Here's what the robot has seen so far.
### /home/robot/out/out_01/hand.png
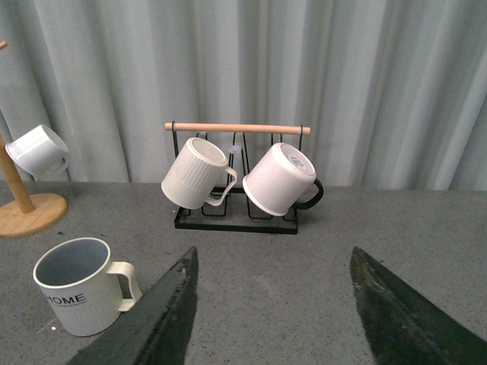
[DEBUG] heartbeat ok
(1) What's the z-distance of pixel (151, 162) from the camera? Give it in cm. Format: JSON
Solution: {"estimate_cm": 69.1}
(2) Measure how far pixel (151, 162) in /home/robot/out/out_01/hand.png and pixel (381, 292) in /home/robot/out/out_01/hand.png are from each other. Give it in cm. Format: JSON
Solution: {"estimate_cm": 66.4}
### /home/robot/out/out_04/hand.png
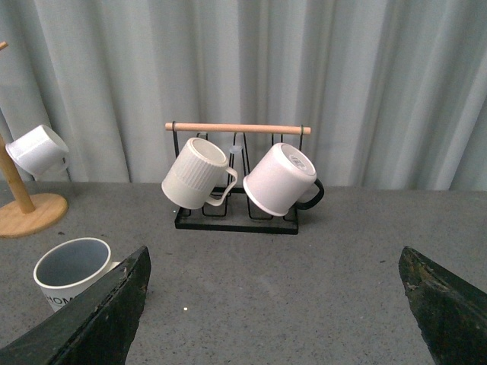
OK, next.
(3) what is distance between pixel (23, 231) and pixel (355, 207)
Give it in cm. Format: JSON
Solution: {"estimate_cm": 63.0}
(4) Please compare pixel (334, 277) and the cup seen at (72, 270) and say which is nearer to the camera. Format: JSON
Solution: {"estimate": "cup seen at (72, 270)"}
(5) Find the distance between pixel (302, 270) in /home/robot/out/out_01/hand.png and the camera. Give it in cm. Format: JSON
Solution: {"estimate_cm": 46.7}
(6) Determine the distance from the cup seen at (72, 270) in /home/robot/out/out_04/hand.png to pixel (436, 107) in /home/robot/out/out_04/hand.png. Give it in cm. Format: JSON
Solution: {"estimate_cm": 70.4}
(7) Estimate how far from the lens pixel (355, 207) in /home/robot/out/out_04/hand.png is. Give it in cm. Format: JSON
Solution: {"estimate_cm": 62.1}
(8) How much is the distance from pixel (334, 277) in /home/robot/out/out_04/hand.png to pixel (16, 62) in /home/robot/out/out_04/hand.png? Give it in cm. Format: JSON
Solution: {"estimate_cm": 68.2}
